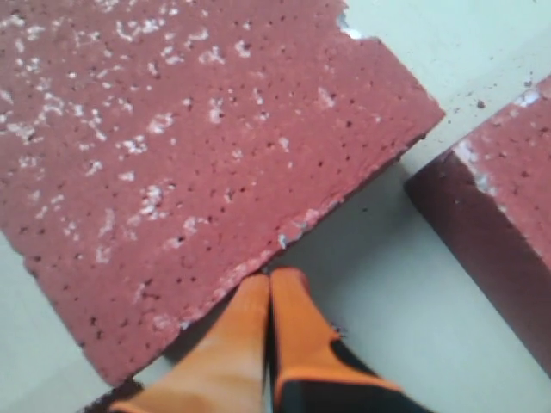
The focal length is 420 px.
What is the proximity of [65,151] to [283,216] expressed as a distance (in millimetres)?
69

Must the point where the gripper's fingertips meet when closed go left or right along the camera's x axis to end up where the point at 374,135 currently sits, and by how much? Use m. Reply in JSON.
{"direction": "right", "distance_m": 0.031}

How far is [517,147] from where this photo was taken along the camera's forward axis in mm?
120

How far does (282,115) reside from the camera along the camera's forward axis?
13.1 cm

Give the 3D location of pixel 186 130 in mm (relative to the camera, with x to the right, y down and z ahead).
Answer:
(-27, -18, 131)

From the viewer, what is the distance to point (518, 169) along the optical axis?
0.12 meters

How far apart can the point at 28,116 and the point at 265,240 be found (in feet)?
0.27

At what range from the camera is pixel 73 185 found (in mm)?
127

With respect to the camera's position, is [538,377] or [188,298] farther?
[538,377]

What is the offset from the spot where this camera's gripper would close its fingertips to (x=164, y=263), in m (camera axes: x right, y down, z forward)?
(-0.031, -0.011, 0.000)

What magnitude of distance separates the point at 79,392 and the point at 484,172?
0.15 metres

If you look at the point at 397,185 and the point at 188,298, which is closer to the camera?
the point at 188,298

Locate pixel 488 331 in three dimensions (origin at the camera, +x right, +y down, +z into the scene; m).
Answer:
(0.078, 0.052, 0.156)

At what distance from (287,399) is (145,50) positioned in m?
0.12

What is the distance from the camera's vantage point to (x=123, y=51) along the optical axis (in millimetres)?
137

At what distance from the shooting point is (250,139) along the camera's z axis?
0.13m

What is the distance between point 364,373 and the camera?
0.07 metres

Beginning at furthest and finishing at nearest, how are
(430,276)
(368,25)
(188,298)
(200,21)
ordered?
1. (368,25)
2. (430,276)
3. (200,21)
4. (188,298)

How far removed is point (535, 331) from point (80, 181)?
0.15 meters

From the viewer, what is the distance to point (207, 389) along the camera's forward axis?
0.209 ft

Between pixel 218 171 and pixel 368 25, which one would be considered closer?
pixel 218 171

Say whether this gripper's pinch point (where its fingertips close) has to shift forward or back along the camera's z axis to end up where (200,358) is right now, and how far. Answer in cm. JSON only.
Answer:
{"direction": "back", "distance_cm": 4.7}

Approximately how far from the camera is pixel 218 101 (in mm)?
133

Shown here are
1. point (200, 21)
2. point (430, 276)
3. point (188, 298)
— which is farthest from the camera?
point (430, 276)

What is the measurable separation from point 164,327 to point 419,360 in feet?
0.31

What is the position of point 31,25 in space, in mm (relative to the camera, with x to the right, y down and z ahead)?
(-79, -53, 139)

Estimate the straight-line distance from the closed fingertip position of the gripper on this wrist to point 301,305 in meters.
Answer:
0.03
